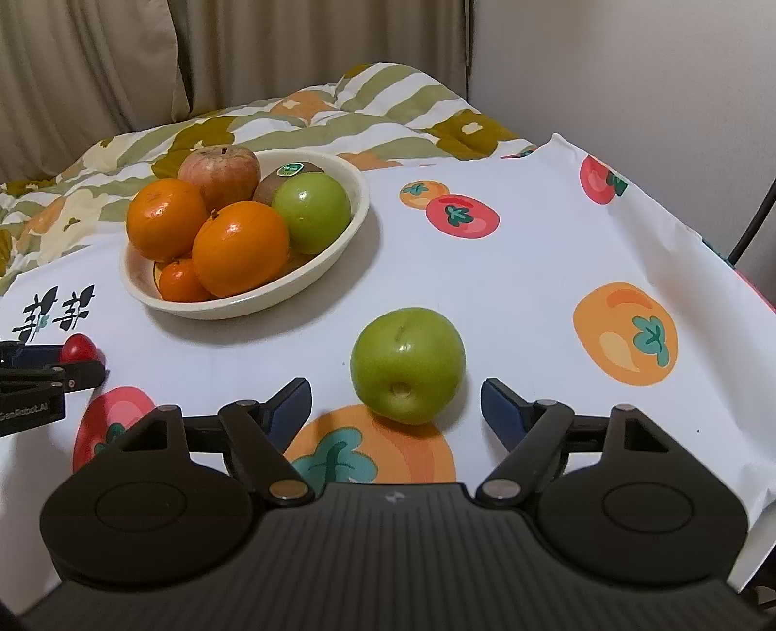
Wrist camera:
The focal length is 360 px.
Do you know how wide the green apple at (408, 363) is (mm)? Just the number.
50
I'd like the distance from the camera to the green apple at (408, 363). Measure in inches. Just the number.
5.7
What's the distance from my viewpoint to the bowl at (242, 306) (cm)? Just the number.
18.8
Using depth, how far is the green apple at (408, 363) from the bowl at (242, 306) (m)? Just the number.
0.101
